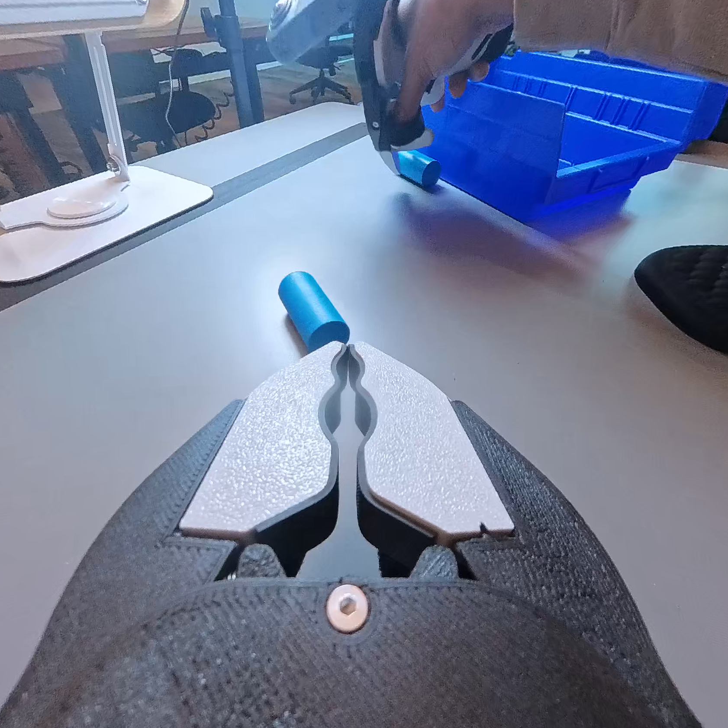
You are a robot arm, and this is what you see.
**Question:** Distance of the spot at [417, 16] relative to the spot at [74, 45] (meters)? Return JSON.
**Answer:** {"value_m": 1.416}

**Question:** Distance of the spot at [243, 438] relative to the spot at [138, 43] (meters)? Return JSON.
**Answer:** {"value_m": 1.876}

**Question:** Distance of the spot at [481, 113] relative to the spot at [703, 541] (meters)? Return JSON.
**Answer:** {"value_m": 0.387}

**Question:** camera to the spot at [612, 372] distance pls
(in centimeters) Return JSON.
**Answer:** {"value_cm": 23.5}

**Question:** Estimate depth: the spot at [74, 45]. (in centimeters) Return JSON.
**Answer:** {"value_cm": 104.9}

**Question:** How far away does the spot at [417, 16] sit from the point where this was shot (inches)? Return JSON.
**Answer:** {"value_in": 10.3}

